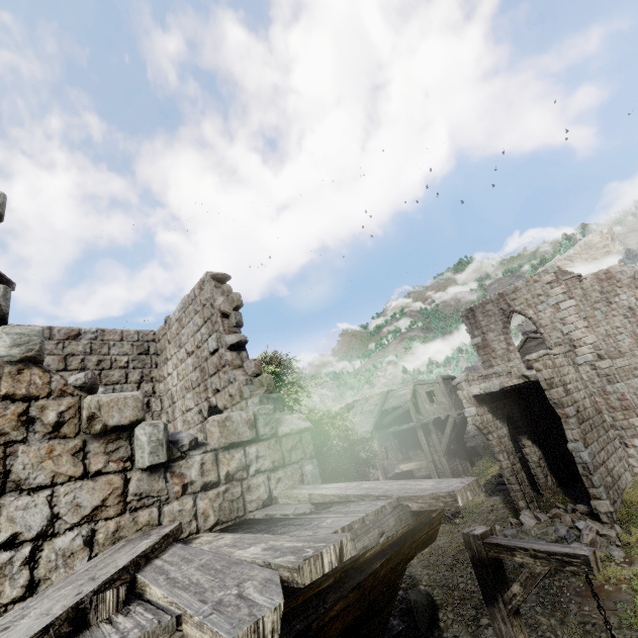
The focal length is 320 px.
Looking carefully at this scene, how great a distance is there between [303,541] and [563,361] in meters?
18.4

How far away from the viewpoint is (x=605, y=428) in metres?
15.4

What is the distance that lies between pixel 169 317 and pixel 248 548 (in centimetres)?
794

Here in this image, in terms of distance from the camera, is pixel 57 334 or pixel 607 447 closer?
pixel 57 334

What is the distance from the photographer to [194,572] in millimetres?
2127

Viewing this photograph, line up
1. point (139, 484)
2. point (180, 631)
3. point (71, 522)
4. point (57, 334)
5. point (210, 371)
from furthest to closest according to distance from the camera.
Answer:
point (57, 334) → point (210, 371) → point (139, 484) → point (71, 522) → point (180, 631)

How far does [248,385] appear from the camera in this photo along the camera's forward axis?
6.18m

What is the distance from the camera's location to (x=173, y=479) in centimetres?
366

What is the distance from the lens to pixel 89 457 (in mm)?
3261

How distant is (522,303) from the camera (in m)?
19.2

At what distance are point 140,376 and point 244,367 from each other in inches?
171

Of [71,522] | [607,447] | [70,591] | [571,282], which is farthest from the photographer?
[571,282]

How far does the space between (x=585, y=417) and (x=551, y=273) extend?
782 cm

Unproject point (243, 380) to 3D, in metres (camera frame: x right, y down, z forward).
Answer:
(-1.48, 1.21, 6.27)

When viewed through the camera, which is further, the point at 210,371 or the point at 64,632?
the point at 210,371

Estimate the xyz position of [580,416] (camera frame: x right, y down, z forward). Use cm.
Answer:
(1155, 431, 1433)

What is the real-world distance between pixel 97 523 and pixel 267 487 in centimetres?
192

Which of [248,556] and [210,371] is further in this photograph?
[210,371]

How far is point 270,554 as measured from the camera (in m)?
2.17

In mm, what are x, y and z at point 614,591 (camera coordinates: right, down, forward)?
(8238, 7644, 9037)

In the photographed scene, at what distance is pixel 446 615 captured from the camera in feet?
34.3

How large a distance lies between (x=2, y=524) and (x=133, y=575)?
1.38 m

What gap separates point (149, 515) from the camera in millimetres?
3377
